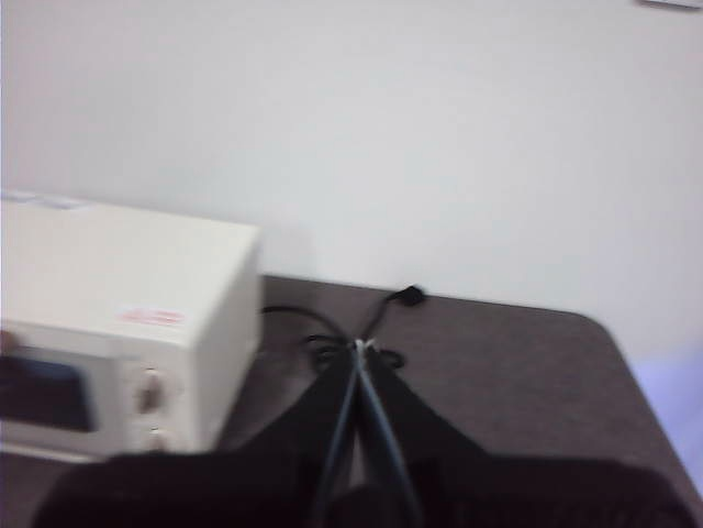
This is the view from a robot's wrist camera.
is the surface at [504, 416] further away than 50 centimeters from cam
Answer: yes
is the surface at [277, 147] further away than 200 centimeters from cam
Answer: no
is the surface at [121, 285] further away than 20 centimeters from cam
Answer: yes
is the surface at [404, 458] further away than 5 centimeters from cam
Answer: yes
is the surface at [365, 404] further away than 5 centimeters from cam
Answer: yes
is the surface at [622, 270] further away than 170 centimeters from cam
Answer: no
